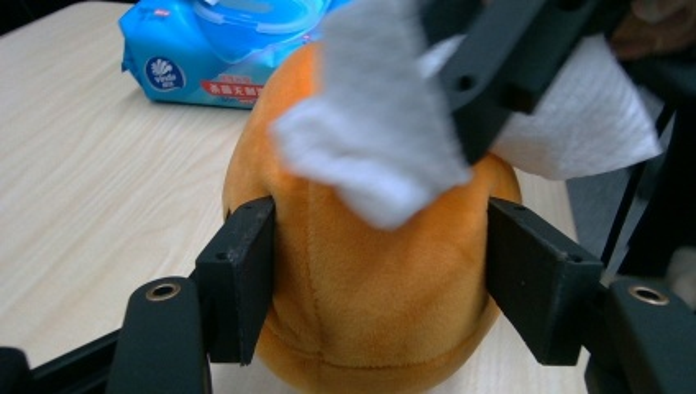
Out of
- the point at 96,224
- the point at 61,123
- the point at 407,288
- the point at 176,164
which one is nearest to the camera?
the point at 407,288

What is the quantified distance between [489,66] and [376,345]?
0.063 meters

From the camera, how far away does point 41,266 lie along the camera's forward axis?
20.1cm

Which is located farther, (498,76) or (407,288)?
(407,288)

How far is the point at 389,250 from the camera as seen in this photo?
0.089 m

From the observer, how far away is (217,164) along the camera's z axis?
10.06 inches

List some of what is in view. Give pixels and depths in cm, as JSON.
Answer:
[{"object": "ball", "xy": [381, 288], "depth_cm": 8.0}]

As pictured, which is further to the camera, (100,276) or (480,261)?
(100,276)

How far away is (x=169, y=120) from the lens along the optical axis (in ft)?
0.963

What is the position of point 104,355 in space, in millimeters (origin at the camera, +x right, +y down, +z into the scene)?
(-41, 27, 60)

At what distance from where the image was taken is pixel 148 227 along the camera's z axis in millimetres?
219

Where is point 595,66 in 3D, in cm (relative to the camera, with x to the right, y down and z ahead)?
(5.5, -2.9, 7.9)

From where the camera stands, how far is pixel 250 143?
0.093 metres

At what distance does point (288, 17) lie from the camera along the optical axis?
0.282m

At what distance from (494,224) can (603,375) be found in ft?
0.122

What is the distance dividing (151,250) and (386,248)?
0.173 meters

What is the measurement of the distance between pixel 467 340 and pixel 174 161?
0.239 m

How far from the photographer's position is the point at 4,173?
0.835ft
